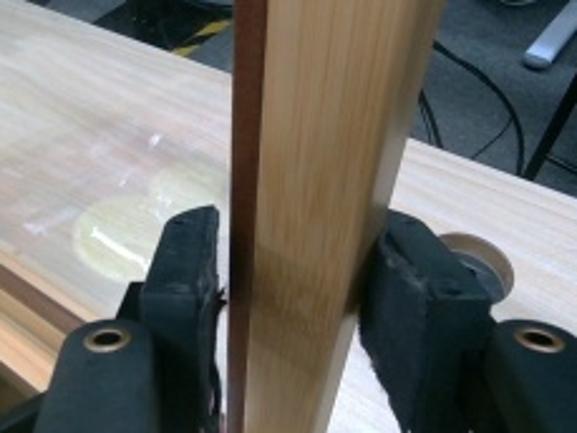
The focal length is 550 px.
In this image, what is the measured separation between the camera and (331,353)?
0.096m

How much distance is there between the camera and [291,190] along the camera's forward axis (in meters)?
0.082

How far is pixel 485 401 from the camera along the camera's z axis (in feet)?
0.249

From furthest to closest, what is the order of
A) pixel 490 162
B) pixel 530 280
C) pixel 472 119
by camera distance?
pixel 472 119, pixel 490 162, pixel 530 280

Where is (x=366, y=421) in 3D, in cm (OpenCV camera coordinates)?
(3.5, 9.3, 25.2)

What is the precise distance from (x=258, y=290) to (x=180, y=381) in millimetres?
24

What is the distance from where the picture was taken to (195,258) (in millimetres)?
82

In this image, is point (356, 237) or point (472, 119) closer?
point (356, 237)

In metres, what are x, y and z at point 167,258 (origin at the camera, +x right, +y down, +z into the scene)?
(-0.019, 0.006, 0.082)

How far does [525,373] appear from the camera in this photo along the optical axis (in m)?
0.067

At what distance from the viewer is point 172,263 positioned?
3.20 inches

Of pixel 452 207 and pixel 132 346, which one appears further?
pixel 452 207

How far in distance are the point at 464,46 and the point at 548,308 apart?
1464 mm

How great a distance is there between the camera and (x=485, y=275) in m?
0.307

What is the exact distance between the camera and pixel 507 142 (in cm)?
135.0

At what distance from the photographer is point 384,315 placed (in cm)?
8.9

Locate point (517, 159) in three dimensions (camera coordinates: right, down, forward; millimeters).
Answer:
(526, -131, 1312)

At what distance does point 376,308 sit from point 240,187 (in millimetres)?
30

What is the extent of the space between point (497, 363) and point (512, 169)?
4.303 feet

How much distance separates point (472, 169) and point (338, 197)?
304 mm

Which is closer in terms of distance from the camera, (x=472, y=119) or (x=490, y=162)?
(x=490, y=162)

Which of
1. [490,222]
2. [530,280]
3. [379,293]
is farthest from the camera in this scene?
[490,222]

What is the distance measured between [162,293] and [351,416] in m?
0.202
